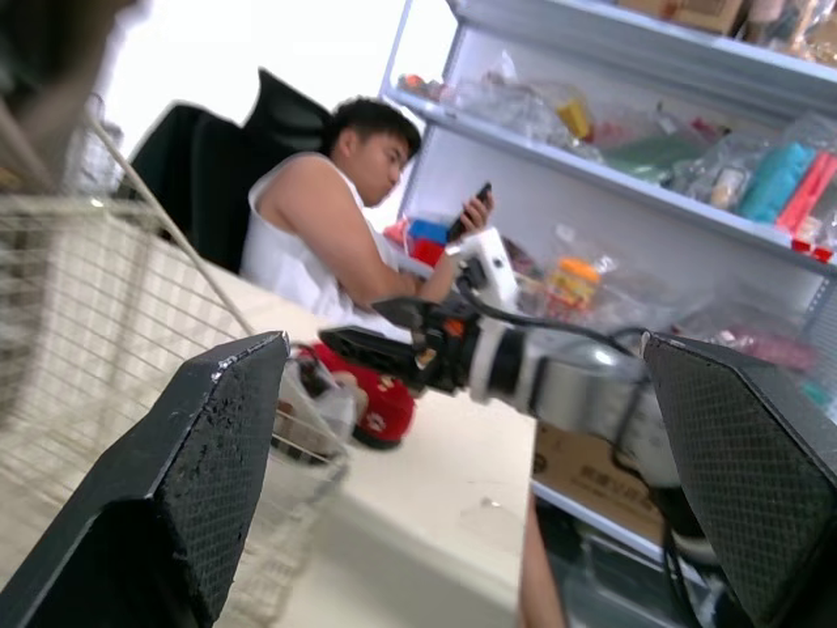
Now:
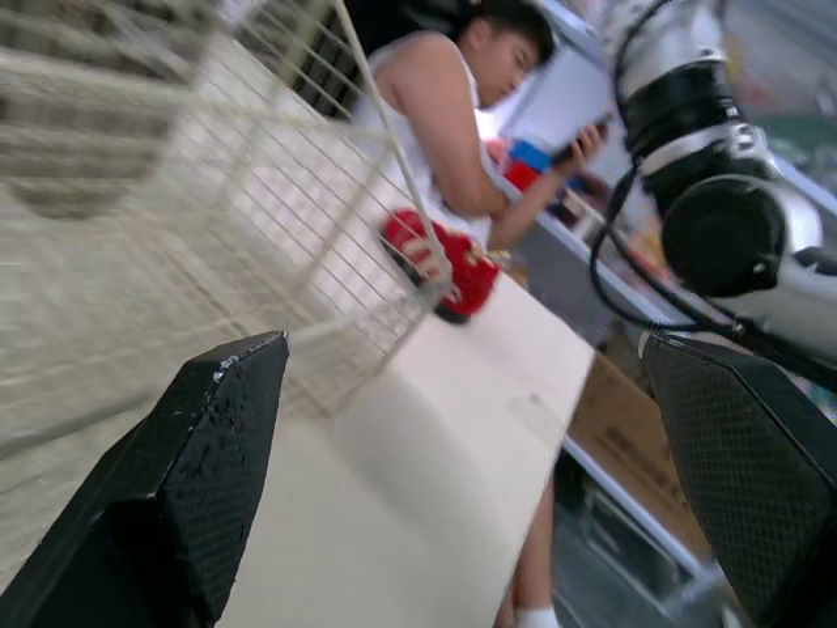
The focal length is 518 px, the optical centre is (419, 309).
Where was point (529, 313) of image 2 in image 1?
[461, 404]
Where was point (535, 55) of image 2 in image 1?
[406, 149]
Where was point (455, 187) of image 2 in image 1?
[363, 288]
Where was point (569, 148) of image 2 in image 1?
[460, 222]
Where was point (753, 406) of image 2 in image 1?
on the gripper
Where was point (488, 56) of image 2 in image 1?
[361, 159]
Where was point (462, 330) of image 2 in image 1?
[396, 453]
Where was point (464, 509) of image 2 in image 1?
out of view
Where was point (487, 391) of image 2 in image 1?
[434, 515]
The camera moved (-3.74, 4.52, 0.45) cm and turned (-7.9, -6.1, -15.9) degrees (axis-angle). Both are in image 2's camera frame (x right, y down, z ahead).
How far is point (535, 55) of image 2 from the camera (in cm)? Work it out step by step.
Same point in image 1: (406, 149)
Lens distortion: small
Without the rotation = (406, 149) rotated by (7.9, 6.1, 15.9) degrees = (519, 77)
Shift in y = 77 - 55 = 22 px
Pixels from centre = 77 - 309 = -232 px
Depth = (focal length * move down - pixels from centre * move ahead) / shift = (518 * 4.52 - (-232) * 0.45) / 22 = (2341.36 - (-104.4)) / 22 = 2445.76 / 22 = 111.2 cm
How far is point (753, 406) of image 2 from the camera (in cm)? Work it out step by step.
Same point in image 1: it moves with the camera, so can't triangulate
Depth by eye ~ 6.8 cm
